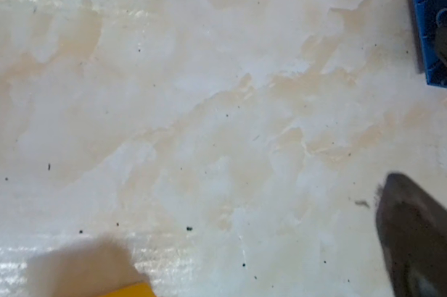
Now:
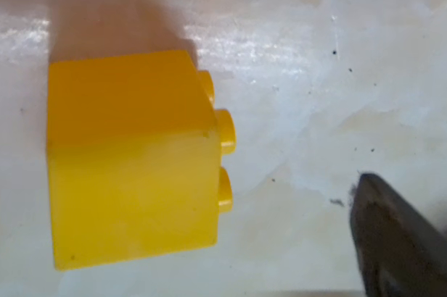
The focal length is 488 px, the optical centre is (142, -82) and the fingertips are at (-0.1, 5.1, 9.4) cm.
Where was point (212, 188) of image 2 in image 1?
out of view
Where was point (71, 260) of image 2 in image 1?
out of view
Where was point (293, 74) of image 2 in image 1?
[218, 288]
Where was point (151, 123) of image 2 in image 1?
out of view
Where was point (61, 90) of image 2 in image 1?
out of view
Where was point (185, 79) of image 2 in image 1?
out of view
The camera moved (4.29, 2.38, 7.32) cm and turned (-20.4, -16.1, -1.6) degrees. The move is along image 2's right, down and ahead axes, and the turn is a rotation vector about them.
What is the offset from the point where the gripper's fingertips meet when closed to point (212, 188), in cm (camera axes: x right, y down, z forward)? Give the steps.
Match in image 1: out of view, so can't triangulate
Estimated depth: about 11.2 cm
Right of the camera: about 1.6 cm
Down from the camera: about 5.8 cm
Offset = (right, down, depth) - fingertips = (1.6, 5.8, 11.2) - (-0.1, 5.1, 9.4) = (1.7, 0.7, 1.8) cm
If I closed now, would that point be between the fingertips? maybe
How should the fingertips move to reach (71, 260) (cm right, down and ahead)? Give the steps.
Match in image 1: out of view, so can't triangulate
Estimated depth: about 11.0 cm
Right of the camera: about -1.6 cm
Down from the camera: about 7.2 cm
Offset = (right, down, depth) - fingertips = (-1.6, 7.2, 11.0) - (-0.1, 5.1, 9.4) = (-1.5, 2.1, 1.6) cm
If I closed now, would that point be between the fingertips? no
